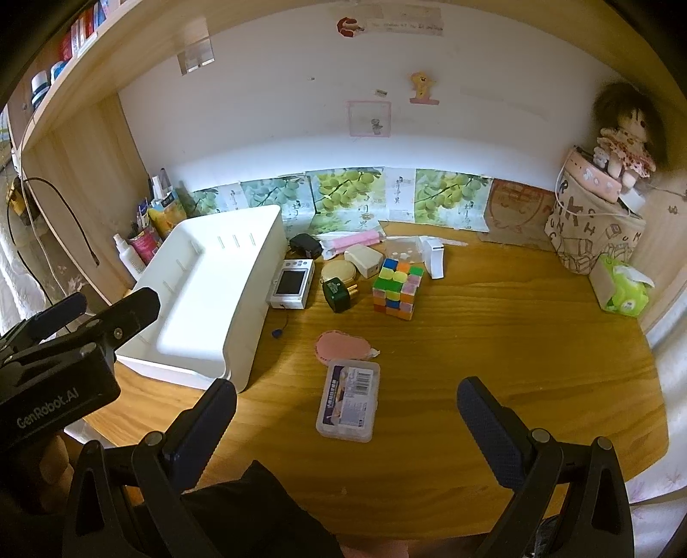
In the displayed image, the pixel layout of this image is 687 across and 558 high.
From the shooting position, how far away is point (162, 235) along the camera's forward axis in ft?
1.669

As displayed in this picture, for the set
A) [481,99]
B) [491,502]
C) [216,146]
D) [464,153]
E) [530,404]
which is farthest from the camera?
[216,146]

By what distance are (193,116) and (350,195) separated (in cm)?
38.5

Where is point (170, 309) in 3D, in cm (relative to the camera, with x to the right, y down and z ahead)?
(-33.4, 1.1, 41.8)

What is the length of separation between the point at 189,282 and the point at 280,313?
22.8 centimetres

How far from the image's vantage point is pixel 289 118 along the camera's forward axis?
38.6cm

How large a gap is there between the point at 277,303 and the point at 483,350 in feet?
0.980

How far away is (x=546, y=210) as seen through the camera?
43.8 centimetres

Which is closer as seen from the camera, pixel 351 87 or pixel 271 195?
pixel 351 87

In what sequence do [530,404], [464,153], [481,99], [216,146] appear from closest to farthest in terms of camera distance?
[530,404], [481,99], [464,153], [216,146]

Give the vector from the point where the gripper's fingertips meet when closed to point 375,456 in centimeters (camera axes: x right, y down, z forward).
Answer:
(2.9, 13.2, 12.7)

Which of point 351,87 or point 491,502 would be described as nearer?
point 491,502

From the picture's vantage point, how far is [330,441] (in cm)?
27.1

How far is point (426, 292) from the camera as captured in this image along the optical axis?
39.2cm

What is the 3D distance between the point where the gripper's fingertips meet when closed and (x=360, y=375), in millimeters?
162

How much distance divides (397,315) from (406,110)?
0.347 meters

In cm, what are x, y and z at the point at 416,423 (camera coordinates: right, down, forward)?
(7.9, 13.7, 27.5)

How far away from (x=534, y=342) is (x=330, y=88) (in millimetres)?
517

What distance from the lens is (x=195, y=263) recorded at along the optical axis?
1.613 ft

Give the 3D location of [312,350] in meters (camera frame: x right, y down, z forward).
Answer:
(-0.047, 0.062, 0.347)

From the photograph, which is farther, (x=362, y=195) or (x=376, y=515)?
(x=362, y=195)

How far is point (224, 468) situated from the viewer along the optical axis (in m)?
0.251

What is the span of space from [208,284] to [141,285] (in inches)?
5.27

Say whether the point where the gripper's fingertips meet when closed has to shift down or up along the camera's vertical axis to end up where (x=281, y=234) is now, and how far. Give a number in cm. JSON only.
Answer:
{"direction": "up", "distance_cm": 15.5}

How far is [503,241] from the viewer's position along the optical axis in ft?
1.469

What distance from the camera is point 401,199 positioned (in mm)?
504

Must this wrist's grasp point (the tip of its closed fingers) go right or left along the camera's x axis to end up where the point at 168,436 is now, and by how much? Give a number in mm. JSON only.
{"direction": "left", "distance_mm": 58}
